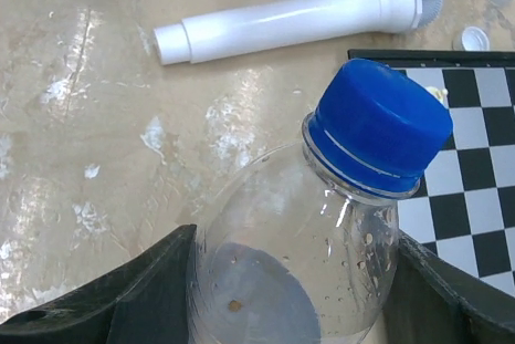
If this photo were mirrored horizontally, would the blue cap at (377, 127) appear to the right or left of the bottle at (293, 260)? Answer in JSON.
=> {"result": "left"}
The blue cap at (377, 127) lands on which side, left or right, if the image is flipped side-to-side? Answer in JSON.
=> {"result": "left"}
